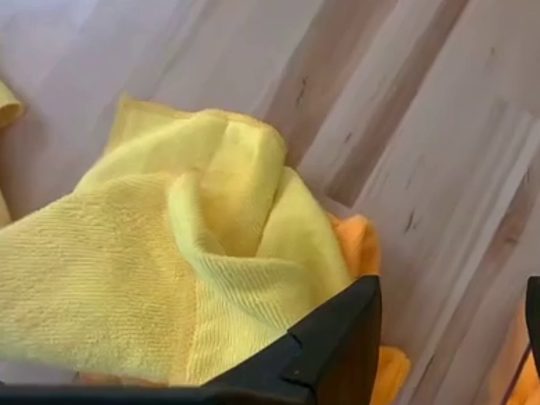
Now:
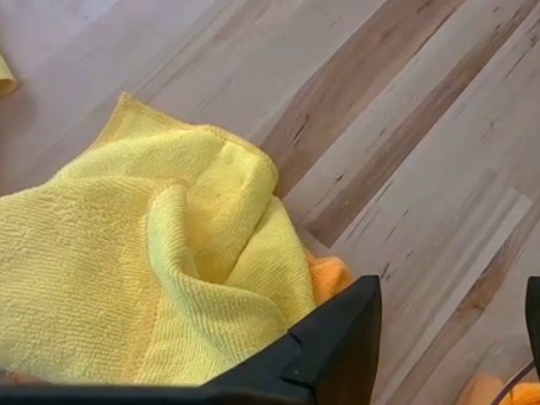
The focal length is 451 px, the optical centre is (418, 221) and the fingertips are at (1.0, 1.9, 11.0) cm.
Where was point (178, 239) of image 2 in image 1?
[199, 222]
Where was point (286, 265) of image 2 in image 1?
[310, 230]
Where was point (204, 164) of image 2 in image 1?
[212, 148]
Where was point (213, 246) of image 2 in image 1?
[236, 224]
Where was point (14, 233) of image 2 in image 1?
[50, 245]
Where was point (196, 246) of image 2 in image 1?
[219, 227]
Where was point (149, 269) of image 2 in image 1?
[180, 258]
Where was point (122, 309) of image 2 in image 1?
[164, 299]
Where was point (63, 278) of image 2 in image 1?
[103, 279]
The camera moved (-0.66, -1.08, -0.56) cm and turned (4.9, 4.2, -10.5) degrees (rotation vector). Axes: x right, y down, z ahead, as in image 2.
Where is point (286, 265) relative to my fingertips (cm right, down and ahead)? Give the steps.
Match in image 1: (310, 230)
Lens distortion: small
With the camera's turn undone = (310, 230) rotated by (-4.9, -4.2, 10.5) degrees = (271, 246)
Disparity in y = 246 - 265 = -19 px
Pixels from centre = 246 - 221 = 25 px
Depth = (focal length × move down - pixels from centre × move ahead) / disparity = (451 × (-1.08) - 25 × (-0.56)) / (-19) = (-487.08 - (-14)) / (-19) = -473.08 / (-19) = 24.9 cm
Right of the camera = (x - centre x) × depth / focal length = (286 - 418) × 24.9 / 451 = -7.3 cm
Down from the camera = (y - centre y) × depth / focal length = (265 - 221) × 24.9 / 451 = 2.4 cm
Offset = (right, down, depth) - fingertips = (-7.3, 2.4, 24.9) - (1.0, 1.9, 11.0) = (-8.3, 0.5, 13.9) cm
Between the fingers? no
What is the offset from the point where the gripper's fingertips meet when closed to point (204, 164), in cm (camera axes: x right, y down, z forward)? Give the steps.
Match in image 1: (212, 148)
Lens distortion: small
With the camera's turn undone = (212, 148) rotated by (-4.9, -4.2, 10.5) degrees = (188, 145)
Disparity in y = 145 - 164 = -19 px
Pixels from centre = 145 - 221 = -76 px
Depth = (focal length × move down - pixels from centre × move ahead) / disparity = (451 × (-1.08) - (-76) × (-0.56)) / (-19) = (-487.08 - 42.56) / (-19) = -529.64 / (-19) = 27.9 cm
Right of the camera = (x - centre x) × depth / focal length = (204 - 418) × 27.9 / 451 = -13.2 cm
Down from the camera = (y - centre y) × depth / focal length = (164 - 221) × 27.9 / 451 = -3.5 cm
Offset = (right, down, depth) - fingertips = (-13.2, -3.5, 27.9) - (1.0, 1.9, 11.0) = (-14.2, -5.4, 16.9) cm
Between the fingers? no
